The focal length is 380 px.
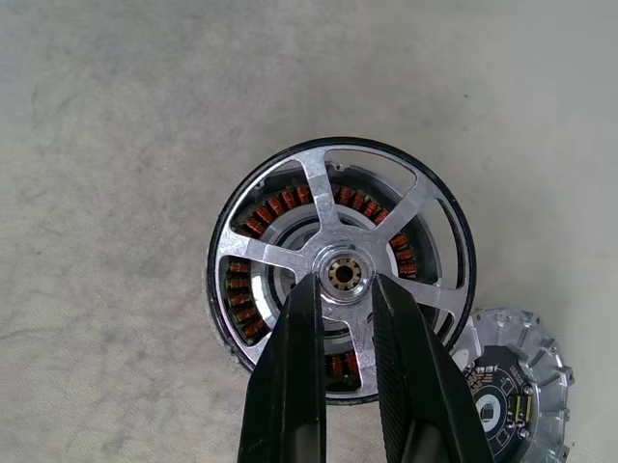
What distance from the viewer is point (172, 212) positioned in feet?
0.556

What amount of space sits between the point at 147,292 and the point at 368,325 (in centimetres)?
9.9

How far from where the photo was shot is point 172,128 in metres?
0.179

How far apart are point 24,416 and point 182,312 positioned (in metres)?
0.066

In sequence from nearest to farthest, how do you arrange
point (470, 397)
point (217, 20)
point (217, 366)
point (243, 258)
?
point (470, 397), point (243, 258), point (217, 366), point (217, 20)

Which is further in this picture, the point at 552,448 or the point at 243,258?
the point at 552,448

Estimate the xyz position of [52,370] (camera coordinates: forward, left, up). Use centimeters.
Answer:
(14.6, 9.7, -5.5)

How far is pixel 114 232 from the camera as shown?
16.3 cm

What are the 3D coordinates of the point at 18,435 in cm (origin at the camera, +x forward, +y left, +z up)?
(13.8, 10.4, -7.5)

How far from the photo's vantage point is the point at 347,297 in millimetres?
107

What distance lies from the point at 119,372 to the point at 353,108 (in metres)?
0.163

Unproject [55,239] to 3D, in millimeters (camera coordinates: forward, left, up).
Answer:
(157, 103, -5)

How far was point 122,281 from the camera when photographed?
0.520ft

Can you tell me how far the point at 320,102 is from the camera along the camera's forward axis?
19.7 cm

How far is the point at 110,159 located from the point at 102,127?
0.016 metres

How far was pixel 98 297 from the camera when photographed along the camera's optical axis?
0.509ft

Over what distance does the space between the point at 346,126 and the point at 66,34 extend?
0.462 ft

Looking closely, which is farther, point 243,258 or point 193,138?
point 193,138

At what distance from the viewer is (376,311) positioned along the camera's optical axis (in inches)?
3.51

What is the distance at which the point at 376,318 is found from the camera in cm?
8.8

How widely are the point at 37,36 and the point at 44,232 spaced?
0.312ft

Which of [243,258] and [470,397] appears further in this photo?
[243,258]

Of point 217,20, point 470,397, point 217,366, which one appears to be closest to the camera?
point 470,397
